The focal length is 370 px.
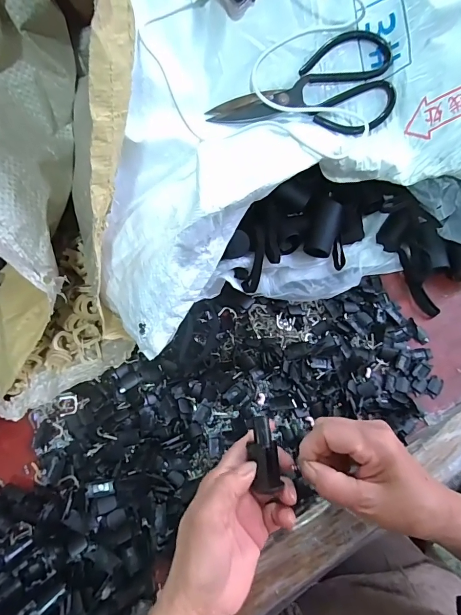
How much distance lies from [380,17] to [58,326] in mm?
473

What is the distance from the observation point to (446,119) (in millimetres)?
395

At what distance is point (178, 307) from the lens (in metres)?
0.348

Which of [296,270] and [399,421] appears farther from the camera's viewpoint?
[296,270]

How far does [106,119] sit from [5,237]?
0.402 feet

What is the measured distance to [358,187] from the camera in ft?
1.428

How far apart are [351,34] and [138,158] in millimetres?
268

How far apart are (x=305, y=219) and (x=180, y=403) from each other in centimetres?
26.7

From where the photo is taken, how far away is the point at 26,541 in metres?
0.313

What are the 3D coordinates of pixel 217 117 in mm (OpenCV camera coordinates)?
(-15, -213, 418)

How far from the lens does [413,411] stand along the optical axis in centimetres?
37.9

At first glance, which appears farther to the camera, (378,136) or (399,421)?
(378,136)

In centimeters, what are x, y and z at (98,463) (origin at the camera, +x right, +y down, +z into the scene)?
(-11.9, 14.0, 33.6)

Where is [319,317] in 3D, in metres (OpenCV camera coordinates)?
(0.101, 0.011, 0.420)

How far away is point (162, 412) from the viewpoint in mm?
360

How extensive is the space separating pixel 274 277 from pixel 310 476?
0.762 feet

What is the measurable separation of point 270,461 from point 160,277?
176 millimetres

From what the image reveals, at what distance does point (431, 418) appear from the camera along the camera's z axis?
0.388 meters

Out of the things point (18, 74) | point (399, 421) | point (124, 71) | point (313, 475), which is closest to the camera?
point (124, 71)

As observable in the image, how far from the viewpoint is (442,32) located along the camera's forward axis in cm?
38.7

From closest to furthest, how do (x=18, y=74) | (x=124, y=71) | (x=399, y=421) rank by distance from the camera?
(x=124, y=71) → (x=18, y=74) → (x=399, y=421)

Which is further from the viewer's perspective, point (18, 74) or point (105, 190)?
point (18, 74)

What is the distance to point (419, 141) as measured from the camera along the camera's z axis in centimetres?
40.9
